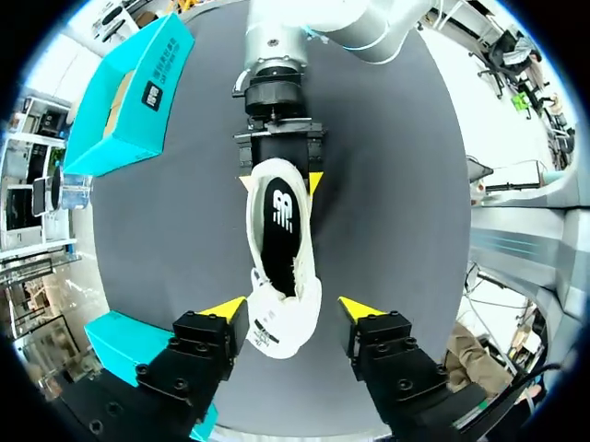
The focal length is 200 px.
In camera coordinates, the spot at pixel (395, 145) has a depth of 30cm.
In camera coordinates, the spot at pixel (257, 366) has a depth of 34cm.
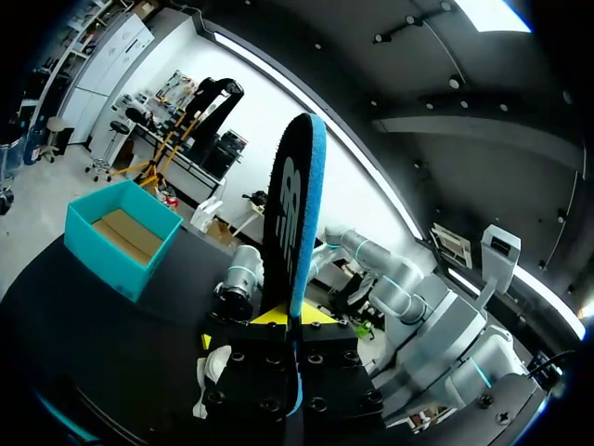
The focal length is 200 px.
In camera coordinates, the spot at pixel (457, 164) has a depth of 215cm.
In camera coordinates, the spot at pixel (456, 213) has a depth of 307cm.
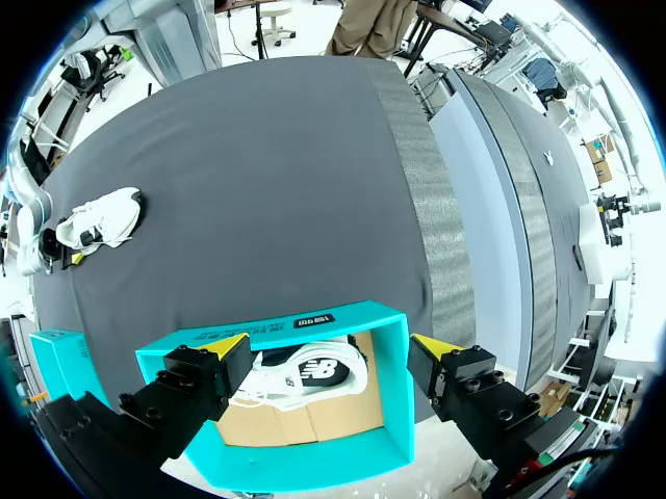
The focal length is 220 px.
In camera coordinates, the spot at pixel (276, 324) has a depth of 30cm.
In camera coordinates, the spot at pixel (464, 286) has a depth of 42cm.
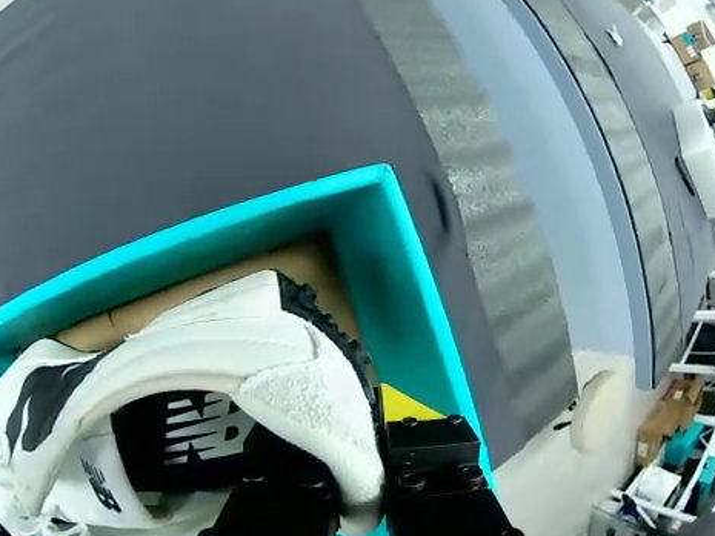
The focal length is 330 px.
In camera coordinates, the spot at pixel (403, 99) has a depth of 32cm.
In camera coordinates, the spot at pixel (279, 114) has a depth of 28cm.
